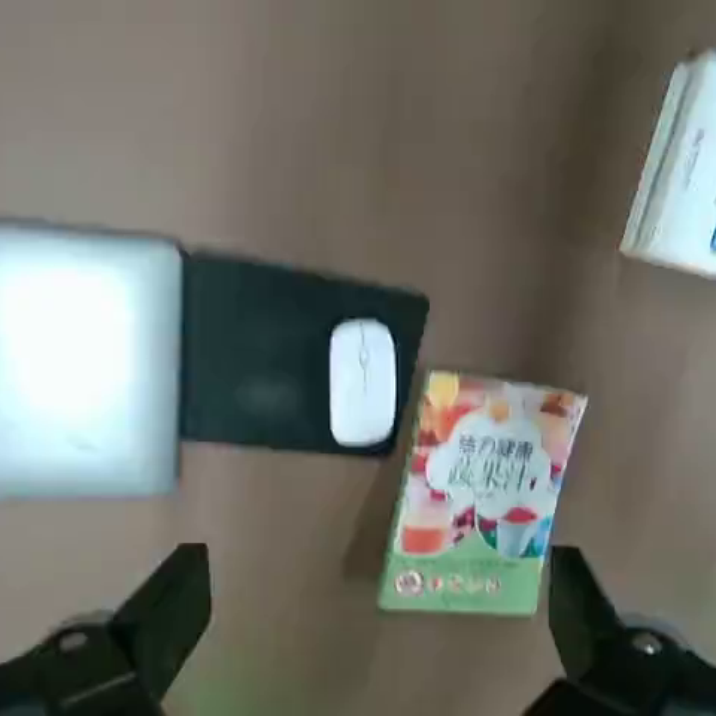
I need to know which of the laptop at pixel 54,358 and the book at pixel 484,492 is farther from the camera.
book
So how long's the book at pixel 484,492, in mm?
245
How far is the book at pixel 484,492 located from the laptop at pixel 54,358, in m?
0.389
